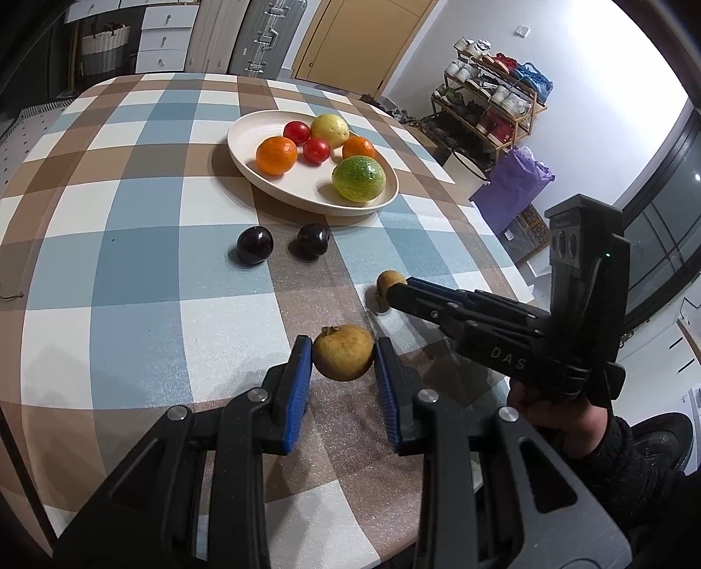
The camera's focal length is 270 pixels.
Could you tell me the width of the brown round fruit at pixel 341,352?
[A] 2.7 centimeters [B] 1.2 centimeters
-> [A] 2.7 centimeters
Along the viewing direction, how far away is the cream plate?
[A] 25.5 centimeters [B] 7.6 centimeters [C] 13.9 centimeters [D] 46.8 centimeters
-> [A] 25.5 centimeters
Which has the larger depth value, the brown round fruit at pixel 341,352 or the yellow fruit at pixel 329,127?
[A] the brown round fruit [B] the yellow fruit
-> [B] the yellow fruit
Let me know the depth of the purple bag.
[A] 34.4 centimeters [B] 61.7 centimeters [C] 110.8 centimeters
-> [C] 110.8 centimeters
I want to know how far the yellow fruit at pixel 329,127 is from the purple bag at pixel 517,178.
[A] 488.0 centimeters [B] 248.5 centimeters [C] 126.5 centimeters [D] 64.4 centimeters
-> [C] 126.5 centimeters
